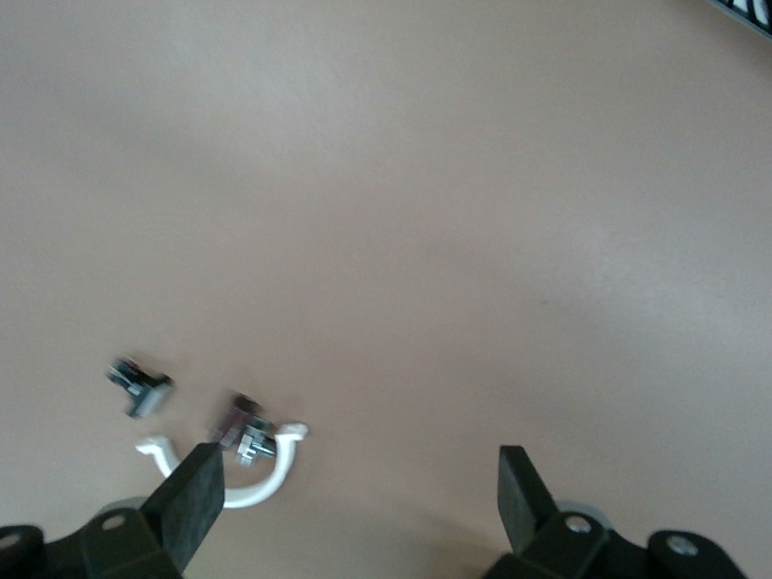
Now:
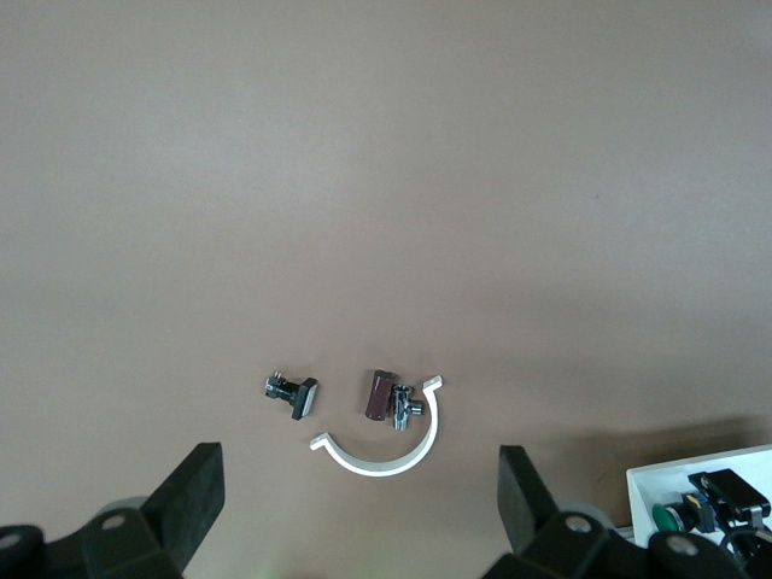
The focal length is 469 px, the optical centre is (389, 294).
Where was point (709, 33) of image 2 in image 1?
[739, 170]
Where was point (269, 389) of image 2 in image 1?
[114, 374]
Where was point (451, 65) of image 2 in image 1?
[437, 90]
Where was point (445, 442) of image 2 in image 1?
[290, 492]
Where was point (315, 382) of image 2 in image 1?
[169, 382]
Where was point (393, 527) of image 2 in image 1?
[209, 552]
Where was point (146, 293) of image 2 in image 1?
[4, 216]
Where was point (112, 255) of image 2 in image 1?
out of view
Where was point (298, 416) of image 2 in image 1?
[137, 415]
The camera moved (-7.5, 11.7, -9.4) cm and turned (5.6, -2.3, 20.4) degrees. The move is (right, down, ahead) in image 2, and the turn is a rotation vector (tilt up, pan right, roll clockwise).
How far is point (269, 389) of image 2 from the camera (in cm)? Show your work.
Match in image 1: (114, 374)
Lens distortion: small
With the camera's turn undone = (114, 374) rotated by (-5.6, 2.3, -20.4) degrees = (184, 508)
Shift in y = 508 − 389 = 119 px
Pixels from centre = 508 − 294 = 214 px
Depth = (focal length × move down − pixels from centre × move ahead) / shift = (469 × 11.7 − 214 × (-9.4)) / 119 = (5487.3 − (-2011.6)) / 119 = 7498.9 / 119 = 63.0 cm
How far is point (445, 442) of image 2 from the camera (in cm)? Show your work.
Match in image 1: (290, 492)
Lens distortion: small
With the camera's turn undone = (290, 492) rotated by (-5.6, 2.3, -20.4) degrees = (391, 567)
Shift in y = 567 − 442 = 125 px
Pixels from centre = 567 − 294 = 273 px
Depth = (focal length × move down − pixels from centre × move ahead) / shift = (469 × 11.7 − 273 × (-9.4)) / 125 = (5487.3 − (-2566.2)) / 125 = 8053.5 / 125 = 64.4 cm
